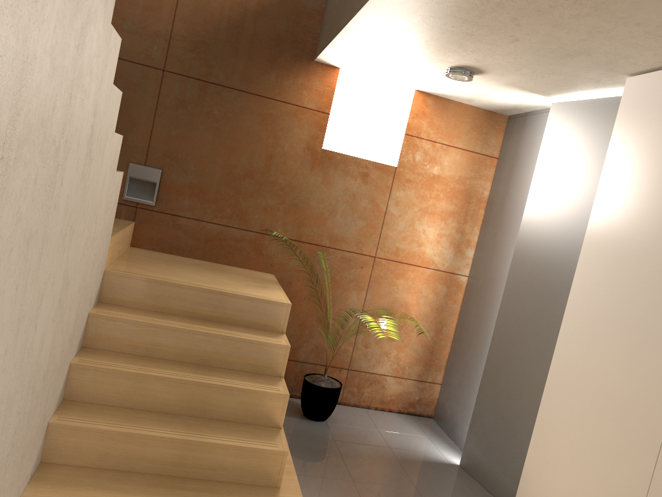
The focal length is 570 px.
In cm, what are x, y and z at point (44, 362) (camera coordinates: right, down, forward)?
(-106, 42, 213)

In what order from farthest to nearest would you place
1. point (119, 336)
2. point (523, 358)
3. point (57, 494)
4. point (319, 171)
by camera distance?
1. point (319, 171)
2. point (523, 358)
3. point (119, 336)
4. point (57, 494)

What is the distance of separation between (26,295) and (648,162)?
2627 millimetres

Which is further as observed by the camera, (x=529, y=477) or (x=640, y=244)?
(x=529, y=477)

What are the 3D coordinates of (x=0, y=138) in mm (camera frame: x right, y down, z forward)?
(-715, -238, 1239)

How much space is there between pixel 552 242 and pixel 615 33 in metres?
1.38

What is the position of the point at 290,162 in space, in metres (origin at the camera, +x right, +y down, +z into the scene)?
(-0.30, -0.64, 4.24)

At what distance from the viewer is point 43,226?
173 cm

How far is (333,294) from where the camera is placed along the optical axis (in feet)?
14.6

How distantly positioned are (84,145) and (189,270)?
1707 millimetres

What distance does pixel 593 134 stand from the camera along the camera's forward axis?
3358mm

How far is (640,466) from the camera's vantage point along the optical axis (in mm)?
2364

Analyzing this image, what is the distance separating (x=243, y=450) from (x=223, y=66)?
2.66 m

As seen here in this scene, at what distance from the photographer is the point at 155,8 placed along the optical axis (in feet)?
12.9

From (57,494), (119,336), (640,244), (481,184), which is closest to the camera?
(57,494)

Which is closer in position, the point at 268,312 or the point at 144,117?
the point at 268,312

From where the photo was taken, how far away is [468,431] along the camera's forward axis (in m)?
3.90

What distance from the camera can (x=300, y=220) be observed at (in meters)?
4.31

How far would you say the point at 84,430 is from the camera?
97.0 inches

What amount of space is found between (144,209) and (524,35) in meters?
2.72

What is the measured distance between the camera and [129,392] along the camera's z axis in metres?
2.73

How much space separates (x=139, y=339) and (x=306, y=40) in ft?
8.02

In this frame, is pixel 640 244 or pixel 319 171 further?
pixel 319 171
